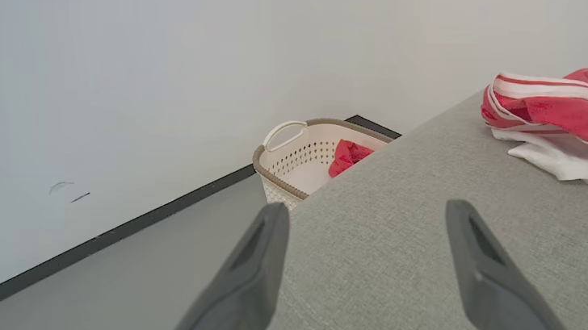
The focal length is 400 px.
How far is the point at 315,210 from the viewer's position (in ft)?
1.075

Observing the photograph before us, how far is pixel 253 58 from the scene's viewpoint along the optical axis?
913 mm

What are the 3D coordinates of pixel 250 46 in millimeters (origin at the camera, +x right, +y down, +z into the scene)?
(-93, -261, 895)

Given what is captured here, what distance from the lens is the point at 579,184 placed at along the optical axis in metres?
0.273

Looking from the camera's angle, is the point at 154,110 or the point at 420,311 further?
the point at 154,110

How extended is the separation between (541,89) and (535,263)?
14.5cm

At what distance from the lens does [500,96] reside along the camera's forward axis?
32.4 cm

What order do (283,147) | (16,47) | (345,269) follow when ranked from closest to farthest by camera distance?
1. (345,269)
2. (16,47)
3. (283,147)

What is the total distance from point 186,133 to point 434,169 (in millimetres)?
700

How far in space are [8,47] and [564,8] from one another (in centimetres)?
88.7

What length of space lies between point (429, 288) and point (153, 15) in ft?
2.318

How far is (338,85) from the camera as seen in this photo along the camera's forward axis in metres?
1.090

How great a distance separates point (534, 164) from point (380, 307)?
0.585ft

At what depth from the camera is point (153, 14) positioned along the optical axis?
0.761 meters

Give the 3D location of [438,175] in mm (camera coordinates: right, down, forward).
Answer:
(120, 9, 321)

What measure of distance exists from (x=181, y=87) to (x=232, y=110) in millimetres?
134

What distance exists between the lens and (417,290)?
0.249 meters

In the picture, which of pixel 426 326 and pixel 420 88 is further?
pixel 420 88

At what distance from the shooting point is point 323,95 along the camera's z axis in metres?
1.080

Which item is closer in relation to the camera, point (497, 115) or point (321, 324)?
point (321, 324)

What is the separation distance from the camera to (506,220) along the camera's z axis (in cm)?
26.6

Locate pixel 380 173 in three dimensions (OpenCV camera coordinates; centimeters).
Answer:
(7.6, 0.8, 34.3)

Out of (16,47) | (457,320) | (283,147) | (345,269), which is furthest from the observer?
(283,147)
